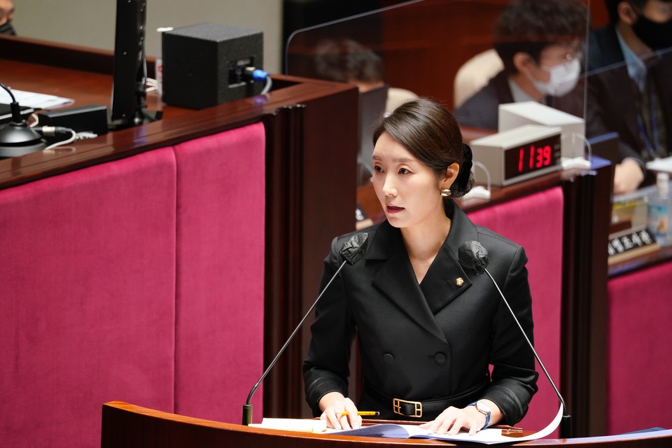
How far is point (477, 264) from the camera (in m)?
13.800
